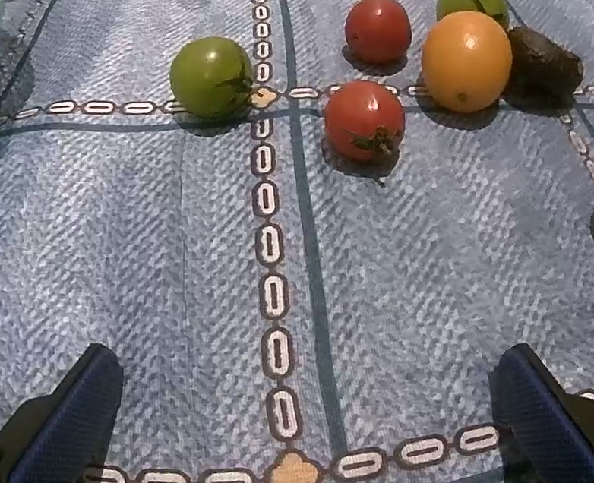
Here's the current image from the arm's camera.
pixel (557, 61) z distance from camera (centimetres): 15.6
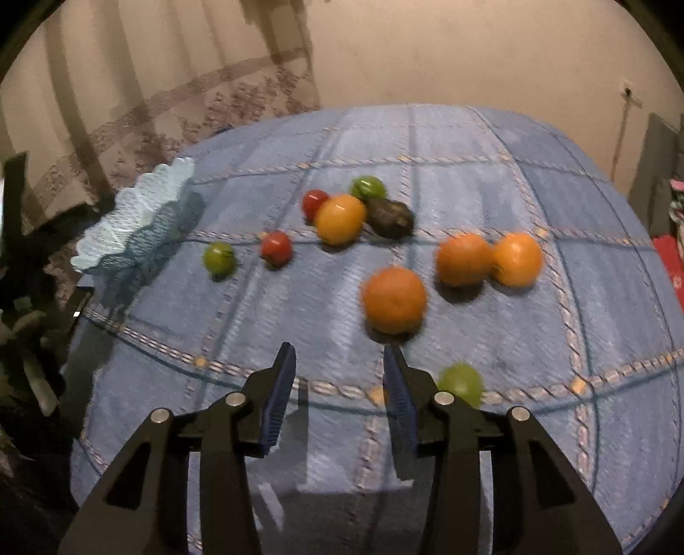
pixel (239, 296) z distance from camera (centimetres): 19.9
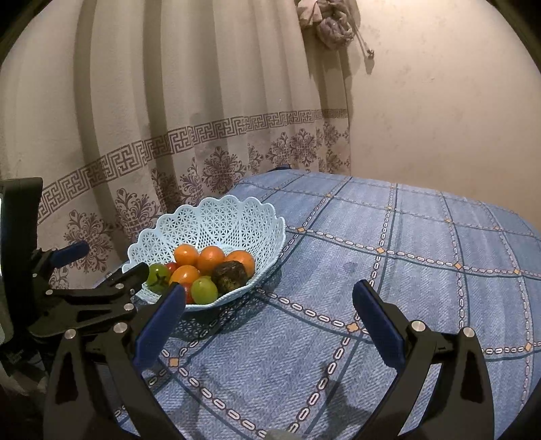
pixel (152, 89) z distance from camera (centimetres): 31.8
